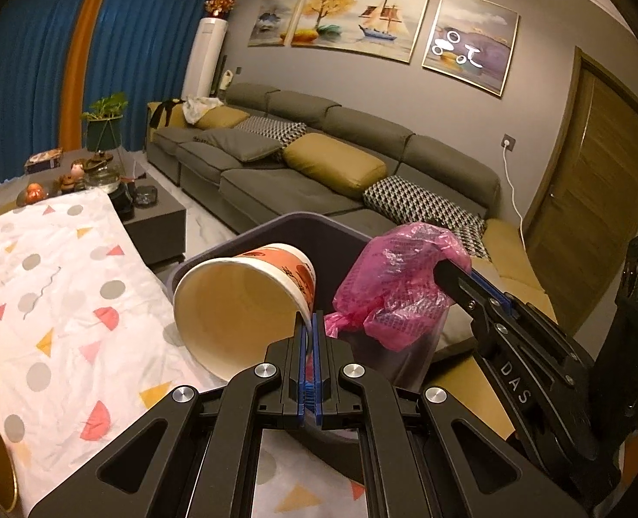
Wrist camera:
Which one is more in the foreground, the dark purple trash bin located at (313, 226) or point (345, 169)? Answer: the dark purple trash bin located at (313, 226)
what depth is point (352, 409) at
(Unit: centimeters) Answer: 6.9 cm
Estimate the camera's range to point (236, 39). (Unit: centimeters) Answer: 218.4 cm
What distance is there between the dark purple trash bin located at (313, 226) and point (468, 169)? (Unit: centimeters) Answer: 142.2 cm
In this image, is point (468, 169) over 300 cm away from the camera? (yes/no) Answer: no
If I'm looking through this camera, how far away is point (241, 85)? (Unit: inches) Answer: 86.4 in
